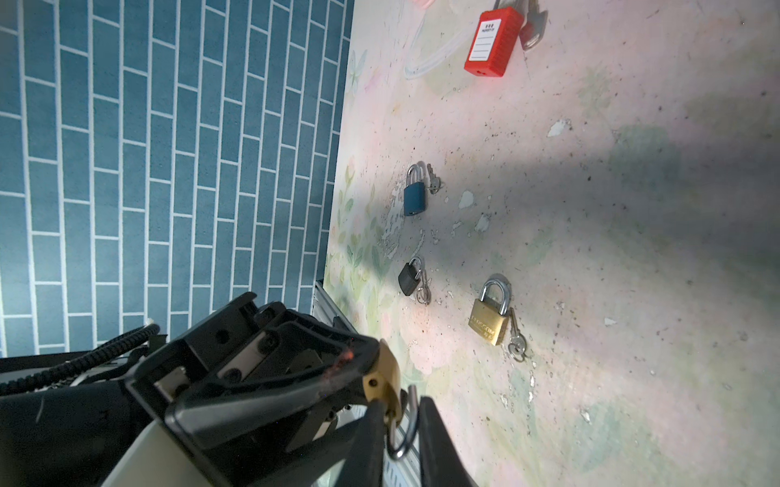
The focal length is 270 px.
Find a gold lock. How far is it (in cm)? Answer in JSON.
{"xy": [488, 318], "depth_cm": 24.7}
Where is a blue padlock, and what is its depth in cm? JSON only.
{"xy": [415, 188], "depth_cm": 35.5}
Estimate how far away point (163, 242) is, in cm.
60.6
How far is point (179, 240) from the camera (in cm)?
61.9
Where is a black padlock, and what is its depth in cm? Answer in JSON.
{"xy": [410, 274], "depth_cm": 35.7}
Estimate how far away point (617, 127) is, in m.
0.179
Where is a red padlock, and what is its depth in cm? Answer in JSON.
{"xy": [491, 44], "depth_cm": 24.7}
